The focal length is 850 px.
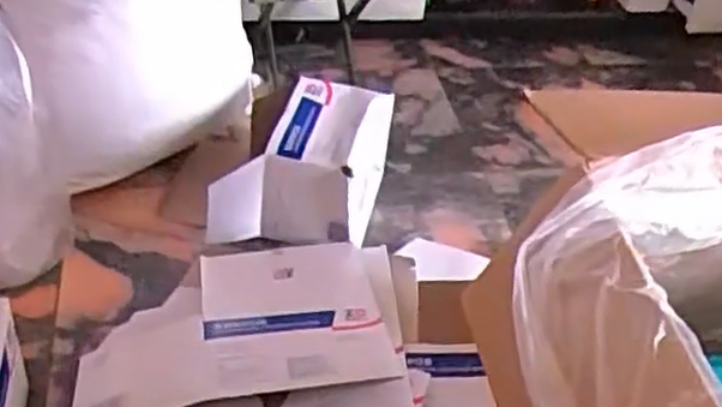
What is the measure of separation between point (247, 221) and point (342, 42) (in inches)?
21.80

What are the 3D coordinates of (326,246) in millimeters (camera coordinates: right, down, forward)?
(-54, 68, 1335)

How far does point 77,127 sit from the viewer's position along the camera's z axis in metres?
1.39

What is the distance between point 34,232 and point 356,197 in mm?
500

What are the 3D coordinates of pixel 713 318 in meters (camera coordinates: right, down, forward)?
(0.392, 0.128, 0.946)

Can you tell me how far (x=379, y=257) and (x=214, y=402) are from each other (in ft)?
1.25

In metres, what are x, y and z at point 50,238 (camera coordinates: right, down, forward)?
(-0.471, 0.053, 1.280)

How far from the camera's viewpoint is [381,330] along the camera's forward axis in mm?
1156

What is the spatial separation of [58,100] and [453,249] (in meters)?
0.69

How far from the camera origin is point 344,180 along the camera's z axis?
1291 mm

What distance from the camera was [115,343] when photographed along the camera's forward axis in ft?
3.86

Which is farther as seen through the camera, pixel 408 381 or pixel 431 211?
pixel 431 211

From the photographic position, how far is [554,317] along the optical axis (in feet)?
2.31

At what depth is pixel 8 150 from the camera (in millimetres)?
1256

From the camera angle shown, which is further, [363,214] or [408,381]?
[363,214]

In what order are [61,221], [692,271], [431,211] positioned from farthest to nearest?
[431,211] > [61,221] > [692,271]

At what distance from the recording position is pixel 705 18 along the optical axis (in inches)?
79.61

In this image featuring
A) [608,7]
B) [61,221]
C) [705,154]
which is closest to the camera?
[705,154]

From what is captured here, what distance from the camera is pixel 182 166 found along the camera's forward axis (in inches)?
55.72

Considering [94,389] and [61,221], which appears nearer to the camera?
[94,389]

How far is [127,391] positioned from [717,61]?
163.8 cm

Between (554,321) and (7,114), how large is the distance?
906 mm

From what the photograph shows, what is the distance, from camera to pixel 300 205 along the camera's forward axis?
4.401 feet
